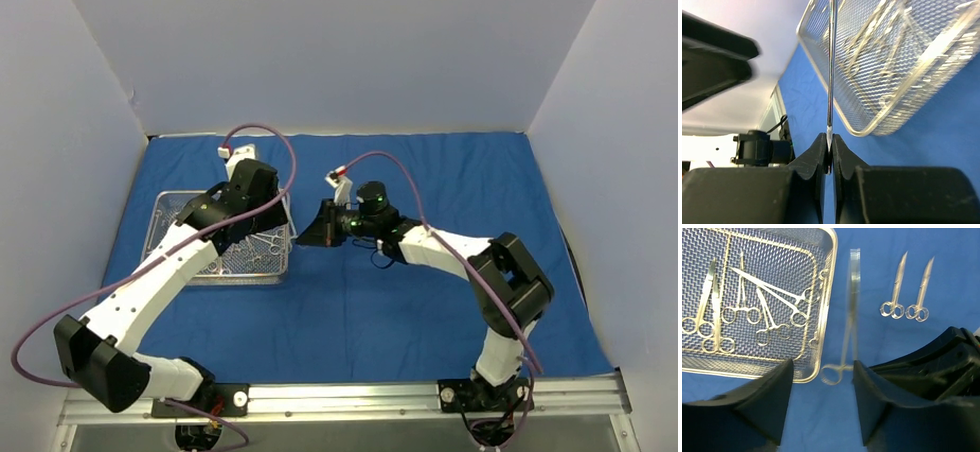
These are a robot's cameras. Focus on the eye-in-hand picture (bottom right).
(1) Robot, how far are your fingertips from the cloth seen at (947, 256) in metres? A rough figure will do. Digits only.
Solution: 0.42
